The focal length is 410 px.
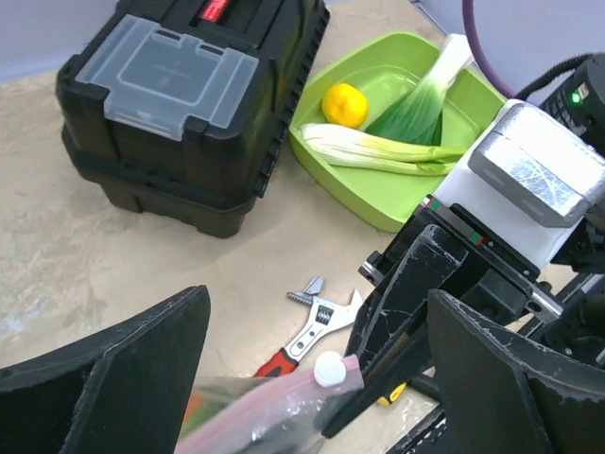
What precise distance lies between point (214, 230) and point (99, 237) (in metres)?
0.14

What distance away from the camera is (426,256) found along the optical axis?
0.583 ft

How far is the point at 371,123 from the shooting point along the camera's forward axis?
70.0 cm

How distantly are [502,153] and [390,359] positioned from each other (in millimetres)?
113

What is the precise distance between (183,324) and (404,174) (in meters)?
0.58

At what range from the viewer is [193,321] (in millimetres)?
132

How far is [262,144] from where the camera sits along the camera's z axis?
0.47 metres

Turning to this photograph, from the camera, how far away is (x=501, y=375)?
0.255ft

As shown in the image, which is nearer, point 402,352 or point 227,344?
point 402,352

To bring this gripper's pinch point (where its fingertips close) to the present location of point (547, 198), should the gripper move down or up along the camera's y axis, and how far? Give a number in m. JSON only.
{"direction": "up", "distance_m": 0.035}

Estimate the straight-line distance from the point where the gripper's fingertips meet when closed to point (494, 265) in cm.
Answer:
8.2

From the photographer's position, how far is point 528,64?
0.79m

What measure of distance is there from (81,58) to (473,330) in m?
0.43

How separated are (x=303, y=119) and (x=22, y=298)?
17.26 inches

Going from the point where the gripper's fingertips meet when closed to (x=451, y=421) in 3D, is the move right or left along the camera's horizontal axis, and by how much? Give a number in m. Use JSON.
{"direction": "right", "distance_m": 0.035}

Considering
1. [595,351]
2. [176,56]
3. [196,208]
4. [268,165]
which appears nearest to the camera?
[176,56]

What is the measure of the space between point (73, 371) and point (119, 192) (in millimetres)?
472

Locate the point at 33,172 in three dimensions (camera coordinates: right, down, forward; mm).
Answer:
(-350, -71, 560)

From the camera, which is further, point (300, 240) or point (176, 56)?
point (300, 240)

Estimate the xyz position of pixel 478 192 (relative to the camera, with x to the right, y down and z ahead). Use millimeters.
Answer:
(80, -16, 178)

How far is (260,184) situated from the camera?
47.9 cm

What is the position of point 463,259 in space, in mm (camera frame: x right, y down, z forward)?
(70, 14, 172)

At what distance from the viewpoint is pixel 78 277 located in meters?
0.51

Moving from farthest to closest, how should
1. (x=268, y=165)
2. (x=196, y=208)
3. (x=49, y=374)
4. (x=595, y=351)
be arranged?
1. (x=595, y=351)
2. (x=268, y=165)
3. (x=196, y=208)
4. (x=49, y=374)

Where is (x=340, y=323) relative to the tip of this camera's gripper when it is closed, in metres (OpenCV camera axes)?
(0.044, 0.099, 0.372)

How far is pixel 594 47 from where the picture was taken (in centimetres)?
67.8

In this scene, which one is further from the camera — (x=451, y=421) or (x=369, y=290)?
(x=369, y=290)
